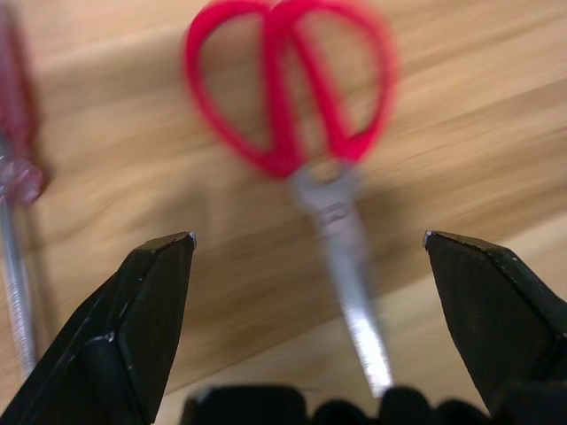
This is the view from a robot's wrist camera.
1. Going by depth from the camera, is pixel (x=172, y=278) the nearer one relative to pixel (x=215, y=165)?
yep
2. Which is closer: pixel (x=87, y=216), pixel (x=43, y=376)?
pixel (x=43, y=376)
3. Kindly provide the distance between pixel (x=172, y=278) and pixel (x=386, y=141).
around 10.9 cm
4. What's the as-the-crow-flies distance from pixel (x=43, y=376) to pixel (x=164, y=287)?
around 2.8 cm
